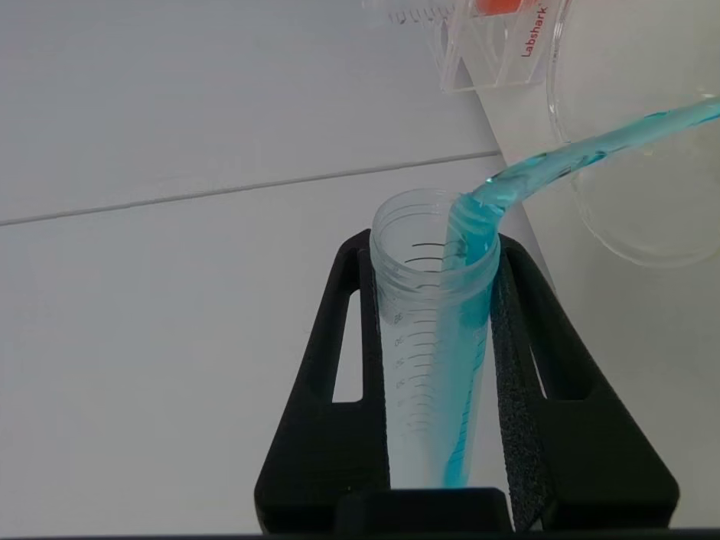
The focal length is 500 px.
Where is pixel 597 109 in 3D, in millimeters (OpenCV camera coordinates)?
(147, -99, 294)

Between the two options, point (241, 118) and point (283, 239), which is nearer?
point (283, 239)

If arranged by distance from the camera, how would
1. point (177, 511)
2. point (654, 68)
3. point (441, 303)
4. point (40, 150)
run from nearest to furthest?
point (441, 303)
point (654, 68)
point (177, 511)
point (40, 150)

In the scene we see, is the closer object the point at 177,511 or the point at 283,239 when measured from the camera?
the point at 177,511

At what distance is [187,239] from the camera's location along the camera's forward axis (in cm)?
39.9

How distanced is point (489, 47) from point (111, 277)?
12.45 inches

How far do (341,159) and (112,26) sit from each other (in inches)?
10.25

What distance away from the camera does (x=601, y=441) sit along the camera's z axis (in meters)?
0.07

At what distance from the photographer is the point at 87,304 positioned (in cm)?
37.8

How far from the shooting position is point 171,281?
0.39 m

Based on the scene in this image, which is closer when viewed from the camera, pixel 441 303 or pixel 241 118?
pixel 441 303

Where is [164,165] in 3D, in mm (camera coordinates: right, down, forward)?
(-163, -88, 425)

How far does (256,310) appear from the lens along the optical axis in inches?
14.82

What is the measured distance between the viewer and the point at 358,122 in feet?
1.48

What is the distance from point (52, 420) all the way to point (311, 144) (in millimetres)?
284

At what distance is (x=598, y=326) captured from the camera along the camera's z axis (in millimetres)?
356

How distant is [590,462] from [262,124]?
42.6 cm

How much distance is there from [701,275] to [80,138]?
0.47 metres

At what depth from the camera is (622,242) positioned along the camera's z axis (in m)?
0.30

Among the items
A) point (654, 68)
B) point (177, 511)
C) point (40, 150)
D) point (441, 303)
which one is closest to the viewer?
point (441, 303)

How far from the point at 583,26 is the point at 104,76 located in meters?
0.40

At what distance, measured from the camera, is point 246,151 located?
0.43 meters

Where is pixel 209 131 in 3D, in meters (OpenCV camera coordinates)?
(-0.131, -0.122, 0.440)
